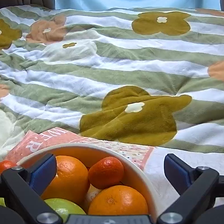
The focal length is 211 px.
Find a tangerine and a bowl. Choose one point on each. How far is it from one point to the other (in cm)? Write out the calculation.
Tangerine: pixel (106, 172), depth ≈ 20.7 cm
Bowl: pixel (136, 169), depth ≈ 21.4 cm
Offset in the image plane ≈ 3.1 cm
Depth offset = 21.4 - 20.7 = 0.7 cm
Distance = √(offset in the image plane² + depth offset²) = √(3.1² + 0.7²) = 3.2 cm
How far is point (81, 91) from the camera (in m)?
0.678
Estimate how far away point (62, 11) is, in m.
1.109
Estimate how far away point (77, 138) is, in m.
0.341
